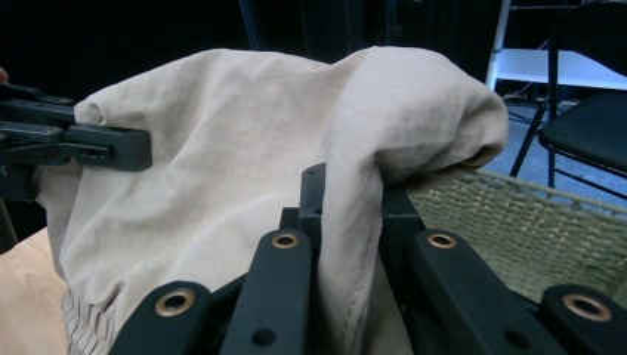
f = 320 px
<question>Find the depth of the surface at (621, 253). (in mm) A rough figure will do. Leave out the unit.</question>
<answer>296</answer>
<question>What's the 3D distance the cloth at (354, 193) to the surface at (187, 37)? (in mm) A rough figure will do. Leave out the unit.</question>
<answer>1492</answer>
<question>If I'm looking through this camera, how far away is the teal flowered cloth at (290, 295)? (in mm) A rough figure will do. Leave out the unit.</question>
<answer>can't see any teal flowered cloth</answer>
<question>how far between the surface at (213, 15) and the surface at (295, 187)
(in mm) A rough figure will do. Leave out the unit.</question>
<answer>1531</answer>
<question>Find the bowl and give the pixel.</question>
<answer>bowl not visible</answer>
